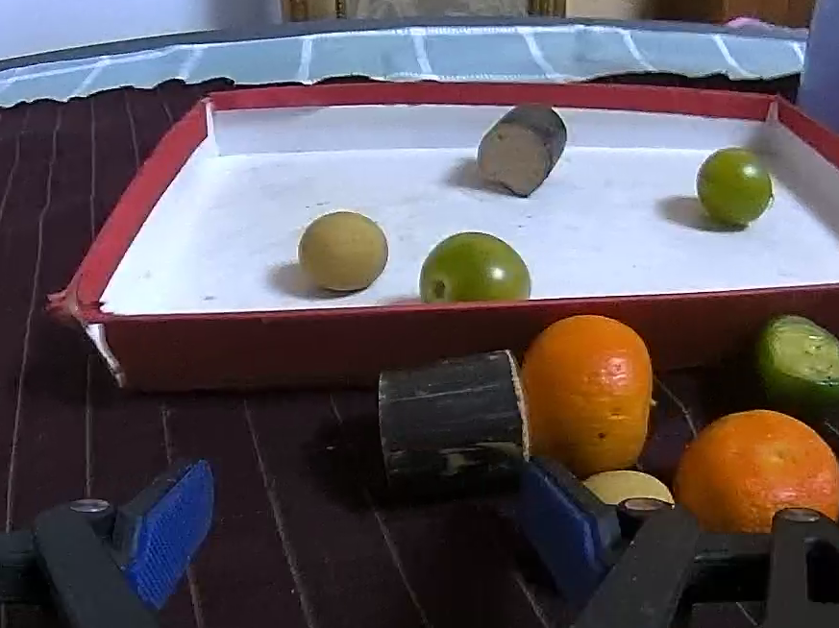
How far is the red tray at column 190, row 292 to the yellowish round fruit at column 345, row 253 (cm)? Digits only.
6.0

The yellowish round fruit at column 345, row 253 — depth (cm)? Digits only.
24.5

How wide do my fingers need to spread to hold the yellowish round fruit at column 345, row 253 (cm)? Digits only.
3.1

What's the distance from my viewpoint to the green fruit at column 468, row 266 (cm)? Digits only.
21.5

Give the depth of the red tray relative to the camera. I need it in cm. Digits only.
25.8

